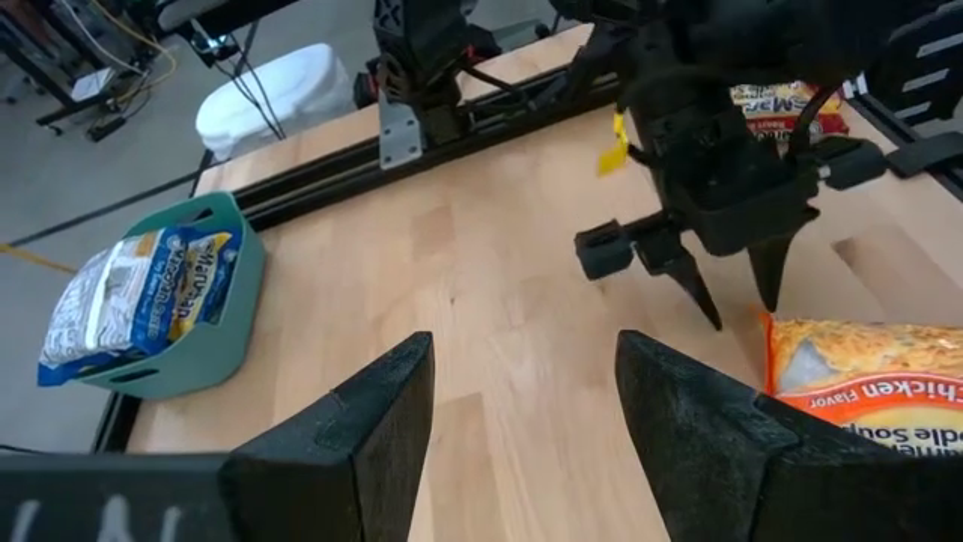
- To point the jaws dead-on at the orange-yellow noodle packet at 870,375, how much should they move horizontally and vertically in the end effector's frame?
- 20.3 centimeters to the right, 8.8 centimeters down
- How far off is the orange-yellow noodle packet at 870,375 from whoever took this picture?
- About 26.7 centimeters
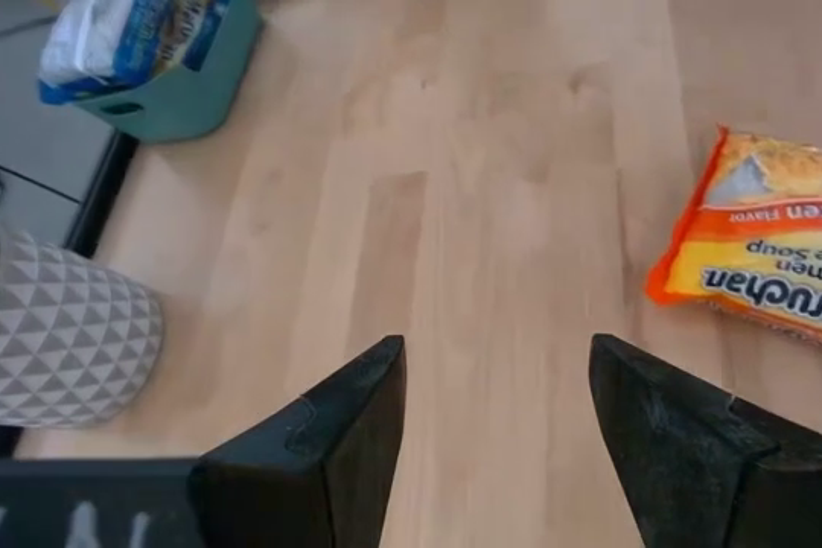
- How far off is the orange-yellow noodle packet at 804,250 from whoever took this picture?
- About 24.3 centimeters
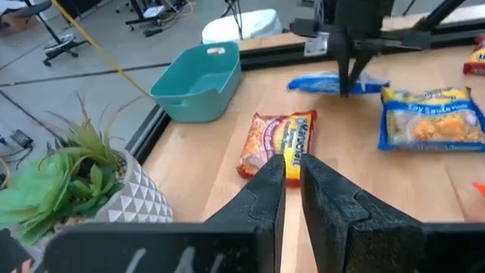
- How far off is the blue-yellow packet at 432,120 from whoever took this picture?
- About 36.3 centimeters
